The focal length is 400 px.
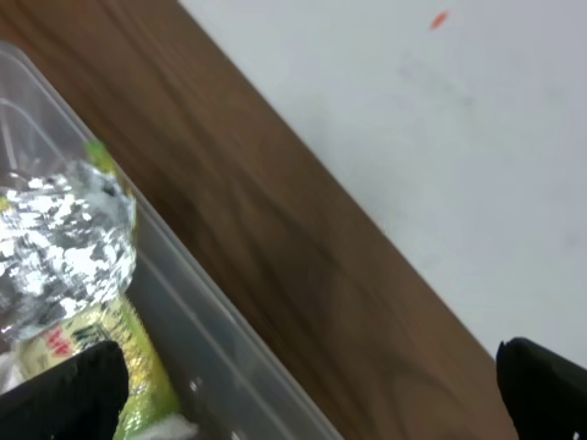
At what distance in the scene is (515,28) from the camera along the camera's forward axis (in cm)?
24.2

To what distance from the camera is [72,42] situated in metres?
0.33

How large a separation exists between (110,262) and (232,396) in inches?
3.76

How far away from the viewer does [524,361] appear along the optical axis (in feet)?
0.27

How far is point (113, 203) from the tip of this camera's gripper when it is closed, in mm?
133

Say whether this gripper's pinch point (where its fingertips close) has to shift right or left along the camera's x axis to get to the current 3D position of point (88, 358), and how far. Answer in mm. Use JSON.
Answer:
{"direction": "left", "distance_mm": 45}

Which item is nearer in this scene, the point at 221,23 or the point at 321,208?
the point at 321,208

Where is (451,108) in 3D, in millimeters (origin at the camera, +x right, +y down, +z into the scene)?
(118, -83, 290)

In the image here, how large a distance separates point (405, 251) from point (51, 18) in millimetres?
367

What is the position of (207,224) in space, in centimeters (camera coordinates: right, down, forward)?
(-6.6, 0.3, 30.8)

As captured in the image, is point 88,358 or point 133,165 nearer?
point 88,358

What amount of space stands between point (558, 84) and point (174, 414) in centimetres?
29.5

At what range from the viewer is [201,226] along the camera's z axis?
305mm

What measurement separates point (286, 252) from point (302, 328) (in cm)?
6.3

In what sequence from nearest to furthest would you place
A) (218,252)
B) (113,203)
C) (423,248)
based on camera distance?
(113,203) → (218,252) → (423,248)

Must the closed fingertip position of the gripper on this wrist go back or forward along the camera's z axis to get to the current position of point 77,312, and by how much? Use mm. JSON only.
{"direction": "forward", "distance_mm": 91}

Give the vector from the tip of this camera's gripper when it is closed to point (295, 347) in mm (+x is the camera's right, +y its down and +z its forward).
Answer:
(-1, 60, 198)

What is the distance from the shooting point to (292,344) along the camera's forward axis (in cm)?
29.4

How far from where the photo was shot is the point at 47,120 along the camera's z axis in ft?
0.67

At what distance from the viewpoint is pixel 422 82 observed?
295mm

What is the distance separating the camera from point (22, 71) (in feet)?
0.64

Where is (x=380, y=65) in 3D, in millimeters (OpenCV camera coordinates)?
(69, -122, 310)

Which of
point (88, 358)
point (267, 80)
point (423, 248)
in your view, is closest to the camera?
point (88, 358)

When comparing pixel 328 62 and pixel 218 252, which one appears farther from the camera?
pixel 328 62

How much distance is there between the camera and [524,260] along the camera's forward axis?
30.8 centimetres

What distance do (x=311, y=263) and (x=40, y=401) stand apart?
0.893 ft

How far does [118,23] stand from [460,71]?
297 millimetres
